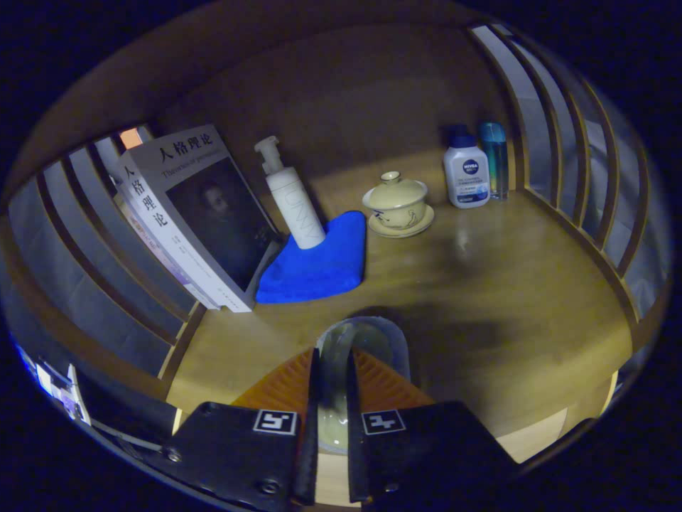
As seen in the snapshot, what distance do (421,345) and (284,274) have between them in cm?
17.8

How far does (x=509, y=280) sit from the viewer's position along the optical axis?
175 mm

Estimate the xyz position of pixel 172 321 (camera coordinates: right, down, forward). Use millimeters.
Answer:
(-234, 103, 242)

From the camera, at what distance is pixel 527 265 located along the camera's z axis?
176mm

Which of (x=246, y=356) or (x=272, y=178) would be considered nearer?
(x=246, y=356)

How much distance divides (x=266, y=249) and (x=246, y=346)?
0.550 ft

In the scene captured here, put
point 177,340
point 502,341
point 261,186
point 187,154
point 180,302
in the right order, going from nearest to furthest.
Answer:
1. point 502,341
2. point 187,154
3. point 177,340
4. point 180,302
5. point 261,186

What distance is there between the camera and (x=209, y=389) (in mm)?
176

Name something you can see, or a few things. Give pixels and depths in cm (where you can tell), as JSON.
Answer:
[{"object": "blue bottle", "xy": [494, 158], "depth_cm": 23.5}, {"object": "wooden worktop", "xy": [515, 284], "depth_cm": 16.8}, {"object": "small clear container", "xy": [366, 348]}, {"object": "slatted rail", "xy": [89, 249]}, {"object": "saucer", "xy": [393, 233], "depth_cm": 27.7}, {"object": "white pump bottle", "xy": [293, 195], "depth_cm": 28.3}]

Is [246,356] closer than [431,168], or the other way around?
[246,356]

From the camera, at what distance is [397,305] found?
0.205m

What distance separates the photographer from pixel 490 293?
0.572ft

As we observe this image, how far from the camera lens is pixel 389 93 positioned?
0.211m

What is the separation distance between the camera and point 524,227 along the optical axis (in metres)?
0.216

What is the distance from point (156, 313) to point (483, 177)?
485mm

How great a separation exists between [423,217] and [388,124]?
14.9cm

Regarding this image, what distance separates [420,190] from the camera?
24.6 centimetres

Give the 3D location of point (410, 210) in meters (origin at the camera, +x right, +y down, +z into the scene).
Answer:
(0.079, -0.060, 0.249)
